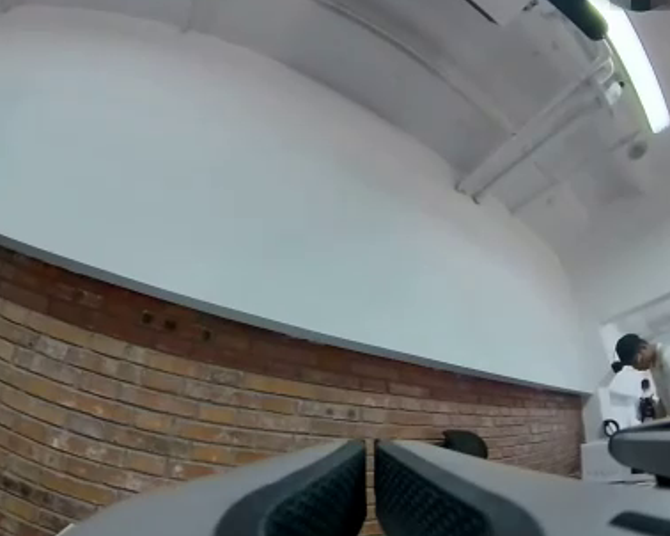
[request] I'd like the distance from the camera to the spot at pixel (x=424, y=433). I need it in m. Roughly is fine.
[reply] 0.9 metres
[request] I'd like the distance from the camera to the spot at pixel (x=348, y=86). I need it in m. Roughly is fine.
[reply] 1.7 metres
[request] I'd like the distance from the camera to the spot at pixel (x=428, y=402). I need it in m. Roughly is fine.
[reply] 1.0 metres
[request] I'd like the distance from the camera to the spot at pixel (x=422, y=94). I need it in m. Roughly is fine.
[reply] 1.6 metres
[request] I'd like the distance from the camera to the spot at pixel (x=575, y=134). I need it in m. Roughly is fine.
[reply] 1.6 metres
